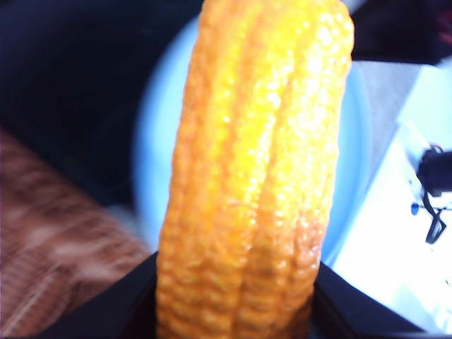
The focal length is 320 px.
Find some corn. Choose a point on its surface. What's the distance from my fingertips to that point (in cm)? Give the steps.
Where the fingertips would meet: at (233, 246), depth ≈ 12.3 cm
Corn: at (254, 176), depth ≈ 7.2 cm
Ahead = object depth − fingertip depth = 7.2 − 12.3 = -5.1 cm
Right of the fingertips ≈ 0.4 cm
Down from the fingertips ≈ -2.8 cm
Total distance = √(ahead² + right² + down²) = √((-5.1)² + 0.4² + (-2.8)²) = 5.8 cm
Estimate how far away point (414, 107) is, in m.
0.471
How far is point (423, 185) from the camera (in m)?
0.459
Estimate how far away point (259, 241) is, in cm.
7.3
